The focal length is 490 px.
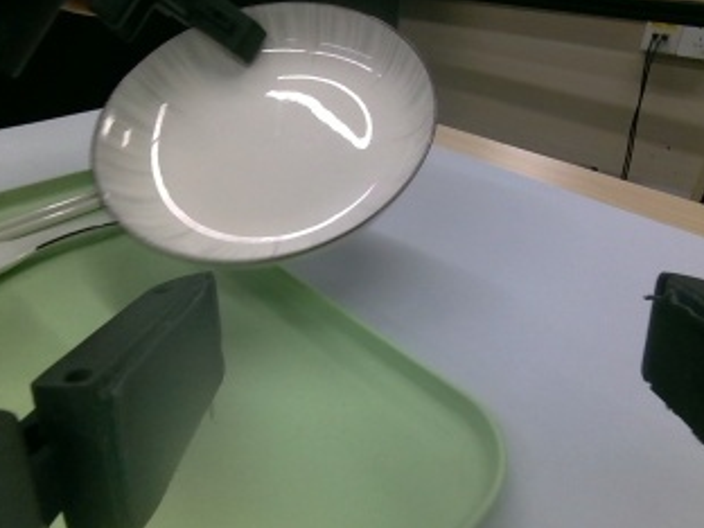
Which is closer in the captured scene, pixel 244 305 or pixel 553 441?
pixel 553 441

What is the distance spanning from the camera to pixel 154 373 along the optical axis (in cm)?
7.1

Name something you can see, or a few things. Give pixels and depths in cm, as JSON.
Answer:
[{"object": "tray", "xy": [364, 441], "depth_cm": 19.8}, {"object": "plate", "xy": [260, 127], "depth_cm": 28.1}]

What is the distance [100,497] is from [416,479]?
0.14 m

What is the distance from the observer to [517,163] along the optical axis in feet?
1.56

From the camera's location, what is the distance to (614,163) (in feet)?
4.64

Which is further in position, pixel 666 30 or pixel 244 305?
pixel 666 30

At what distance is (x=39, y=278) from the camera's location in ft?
0.97

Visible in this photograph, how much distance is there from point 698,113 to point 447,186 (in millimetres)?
1214

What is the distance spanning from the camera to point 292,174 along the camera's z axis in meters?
0.26

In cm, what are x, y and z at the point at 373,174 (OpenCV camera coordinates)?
(1.2, -4.5, 24.9)

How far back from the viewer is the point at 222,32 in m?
0.29

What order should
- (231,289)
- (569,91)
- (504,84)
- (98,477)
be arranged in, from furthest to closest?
(504,84), (569,91), (231,289), (98,477)

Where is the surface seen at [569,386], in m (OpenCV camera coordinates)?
(0.101, 0.057, 0.220)

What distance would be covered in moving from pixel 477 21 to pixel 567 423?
1.61 meters

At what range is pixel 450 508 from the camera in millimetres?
174

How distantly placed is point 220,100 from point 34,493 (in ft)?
0.87

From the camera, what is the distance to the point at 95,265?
0.30 metres
